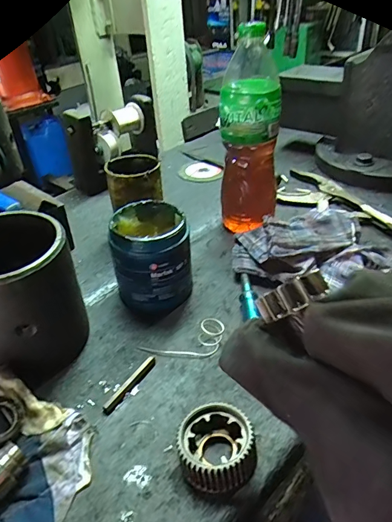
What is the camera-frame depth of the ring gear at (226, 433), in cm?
32.5
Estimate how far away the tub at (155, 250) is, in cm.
47.7
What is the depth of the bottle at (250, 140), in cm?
53.3
